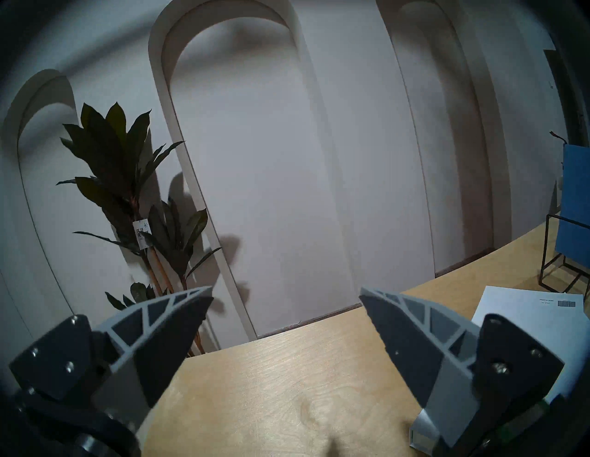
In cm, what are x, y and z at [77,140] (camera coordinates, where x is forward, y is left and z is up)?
(69.1, 80.3, 32.7)

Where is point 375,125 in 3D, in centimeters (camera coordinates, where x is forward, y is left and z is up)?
(117.1, -46.4, 55.2)

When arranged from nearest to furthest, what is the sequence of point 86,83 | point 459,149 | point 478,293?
1. point 478,293
2. point 86,83
3. point 459,149

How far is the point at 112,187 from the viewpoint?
81.6 centimetres

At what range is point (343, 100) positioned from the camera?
3.694ft

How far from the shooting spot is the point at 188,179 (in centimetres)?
116.0

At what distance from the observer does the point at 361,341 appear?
0.369 metres

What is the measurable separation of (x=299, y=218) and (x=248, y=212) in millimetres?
319

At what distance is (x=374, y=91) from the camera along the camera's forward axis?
1131 millimetres

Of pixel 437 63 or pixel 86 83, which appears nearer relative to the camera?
pixel 86 83

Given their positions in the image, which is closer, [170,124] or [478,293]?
[478,293]

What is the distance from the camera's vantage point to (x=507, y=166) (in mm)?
1332

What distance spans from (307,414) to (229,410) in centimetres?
12.2

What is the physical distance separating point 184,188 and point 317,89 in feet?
2.858

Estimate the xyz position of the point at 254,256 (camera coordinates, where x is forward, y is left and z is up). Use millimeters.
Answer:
(1450, 231, -192)

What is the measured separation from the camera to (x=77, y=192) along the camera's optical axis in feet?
4.033

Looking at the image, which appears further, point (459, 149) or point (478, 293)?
point (459, 149)

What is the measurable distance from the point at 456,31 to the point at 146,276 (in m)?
2.718

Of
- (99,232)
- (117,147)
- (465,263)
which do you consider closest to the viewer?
(117,147)

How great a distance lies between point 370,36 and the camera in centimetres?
106.3

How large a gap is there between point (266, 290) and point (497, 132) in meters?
2.003

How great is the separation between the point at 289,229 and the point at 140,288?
90.5 cm

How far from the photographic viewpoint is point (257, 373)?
362 mm
